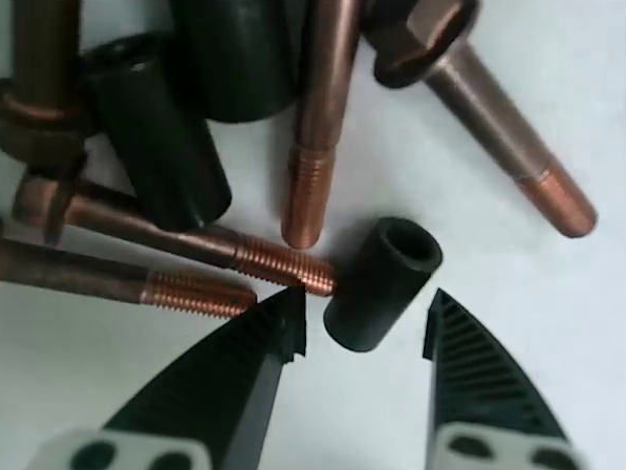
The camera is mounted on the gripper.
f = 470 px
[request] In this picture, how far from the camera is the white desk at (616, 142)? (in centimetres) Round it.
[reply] 10 centimetres
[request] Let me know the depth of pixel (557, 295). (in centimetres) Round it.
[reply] 13 centimetres
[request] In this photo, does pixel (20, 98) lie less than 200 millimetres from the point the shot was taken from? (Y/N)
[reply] Y
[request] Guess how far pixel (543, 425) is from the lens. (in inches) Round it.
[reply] 3 inches
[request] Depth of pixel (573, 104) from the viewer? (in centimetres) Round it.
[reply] 9 centimetres
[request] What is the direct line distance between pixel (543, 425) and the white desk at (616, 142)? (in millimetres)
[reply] 62 millimetres
